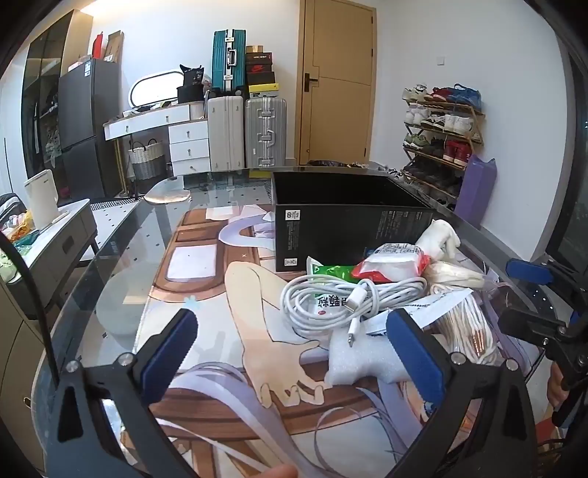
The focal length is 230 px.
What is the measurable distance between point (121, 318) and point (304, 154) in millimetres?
2477

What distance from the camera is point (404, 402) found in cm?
11.3

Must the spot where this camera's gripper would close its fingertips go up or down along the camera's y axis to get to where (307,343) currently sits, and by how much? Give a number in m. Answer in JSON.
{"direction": "down", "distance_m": 0.041}

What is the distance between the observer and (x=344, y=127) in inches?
89.56

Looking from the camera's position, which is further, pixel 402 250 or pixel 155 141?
pixel 155 141

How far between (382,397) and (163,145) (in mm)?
2237

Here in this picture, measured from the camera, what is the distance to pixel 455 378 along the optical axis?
4.9cm

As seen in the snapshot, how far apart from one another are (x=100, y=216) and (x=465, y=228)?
2.162 metres

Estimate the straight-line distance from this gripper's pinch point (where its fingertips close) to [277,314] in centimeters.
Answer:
6.0

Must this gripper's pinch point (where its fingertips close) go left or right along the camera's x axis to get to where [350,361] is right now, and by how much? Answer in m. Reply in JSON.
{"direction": "right", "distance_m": 0.036}

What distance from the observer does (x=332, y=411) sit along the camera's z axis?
113 millimetres

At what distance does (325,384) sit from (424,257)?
0.134m

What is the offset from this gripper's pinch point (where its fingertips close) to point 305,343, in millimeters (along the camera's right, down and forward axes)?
(10, 40, 30)

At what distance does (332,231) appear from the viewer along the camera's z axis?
8.29 inches

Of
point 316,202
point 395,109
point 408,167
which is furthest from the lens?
point 395,109

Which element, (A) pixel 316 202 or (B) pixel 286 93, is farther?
(B) pixel 286 93

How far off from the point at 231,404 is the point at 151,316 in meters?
0.109

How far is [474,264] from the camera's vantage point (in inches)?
9.85

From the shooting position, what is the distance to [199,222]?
12.50 inches

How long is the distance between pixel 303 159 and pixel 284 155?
24.24 inches

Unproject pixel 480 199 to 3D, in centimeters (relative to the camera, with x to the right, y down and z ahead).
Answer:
(121.8, -29.3, 106.9)

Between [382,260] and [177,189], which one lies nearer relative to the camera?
[382,260]

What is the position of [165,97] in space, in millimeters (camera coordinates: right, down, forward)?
(-1223, -1406, 1564)

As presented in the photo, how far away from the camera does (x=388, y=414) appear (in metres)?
0.107

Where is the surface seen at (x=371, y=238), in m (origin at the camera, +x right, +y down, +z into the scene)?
(0.080, -0.006, 0.221)

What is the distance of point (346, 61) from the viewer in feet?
5.973

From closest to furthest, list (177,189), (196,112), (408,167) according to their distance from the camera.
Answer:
1. (177,189)
2. (196,112)
3. (408,167)
